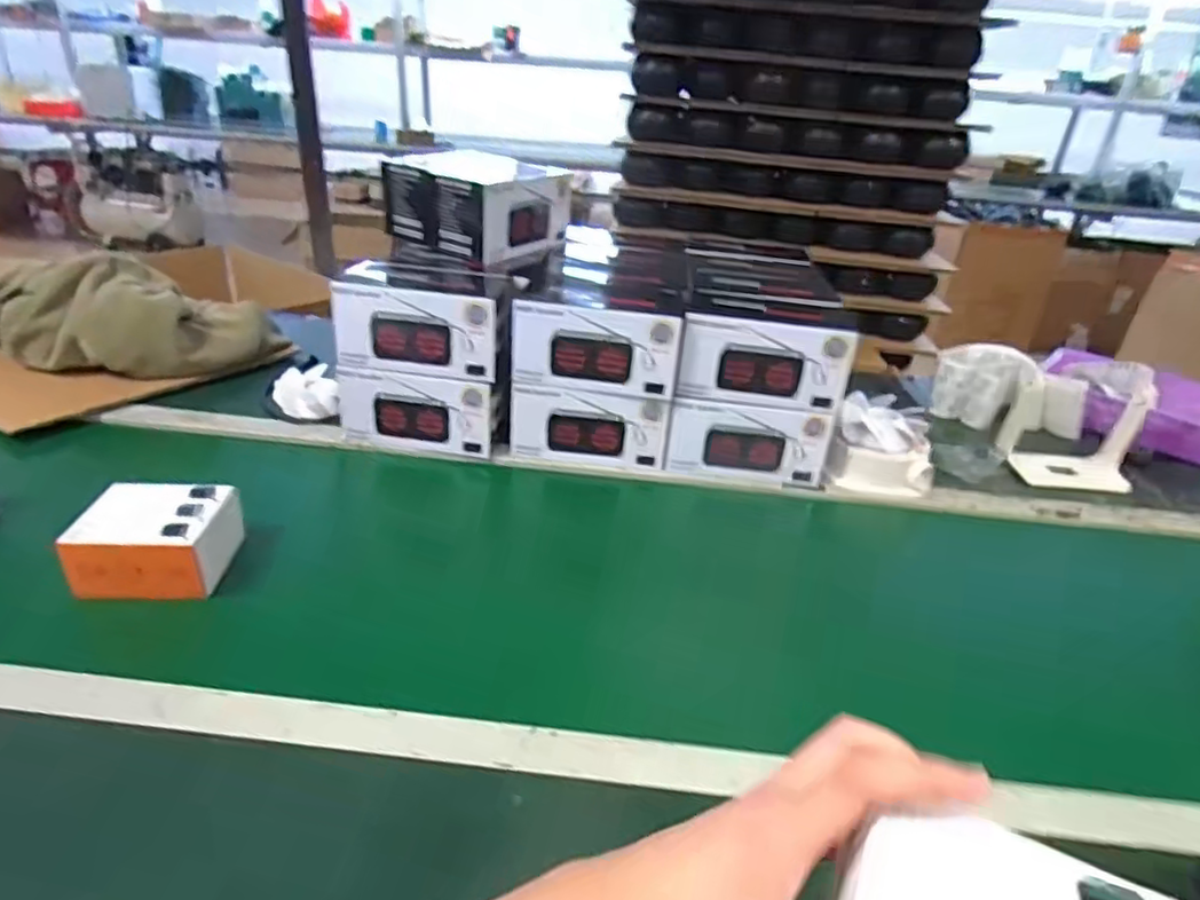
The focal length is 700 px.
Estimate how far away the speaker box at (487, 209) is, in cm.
102.7
